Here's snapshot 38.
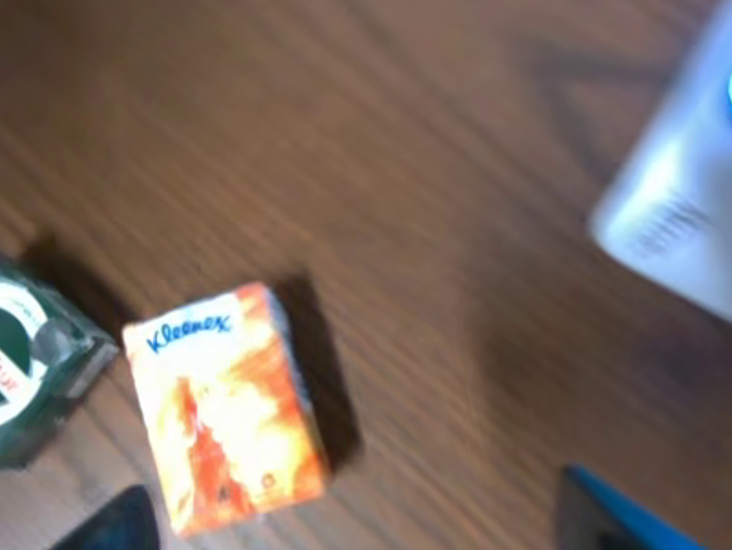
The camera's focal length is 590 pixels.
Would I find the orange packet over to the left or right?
left
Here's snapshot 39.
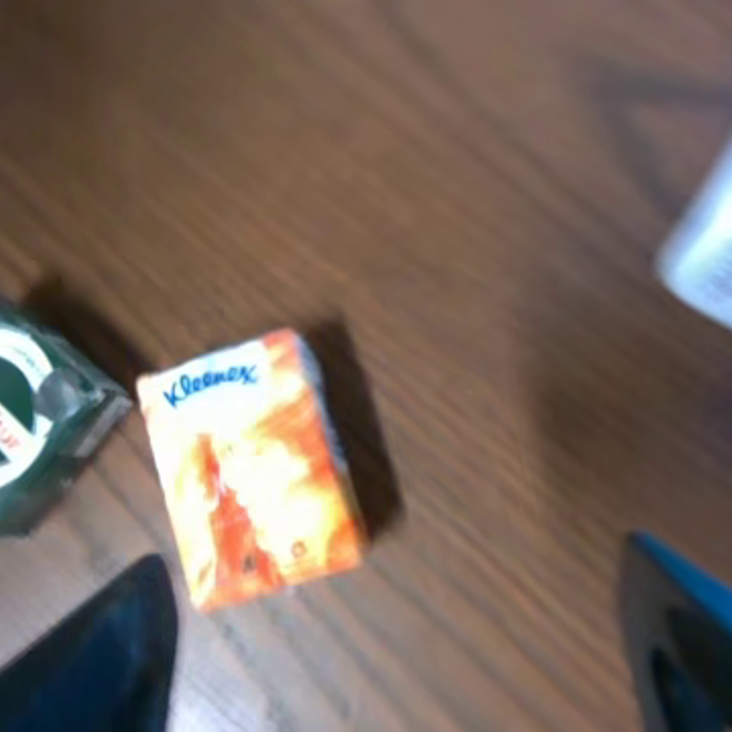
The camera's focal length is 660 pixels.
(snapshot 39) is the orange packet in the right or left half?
left
